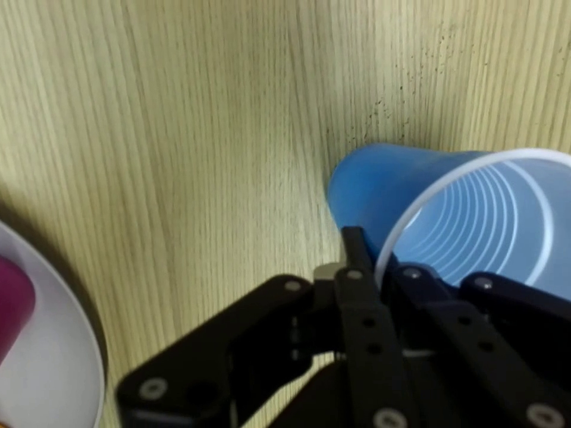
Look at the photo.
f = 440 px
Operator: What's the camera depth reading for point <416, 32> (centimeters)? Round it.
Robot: 23 cm
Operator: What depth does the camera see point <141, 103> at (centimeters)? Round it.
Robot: 24 cm
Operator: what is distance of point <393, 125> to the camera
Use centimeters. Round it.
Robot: 24 cm
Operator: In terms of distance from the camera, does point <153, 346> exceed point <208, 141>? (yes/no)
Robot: yes
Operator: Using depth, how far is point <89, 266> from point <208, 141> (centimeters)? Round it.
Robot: 11 cm
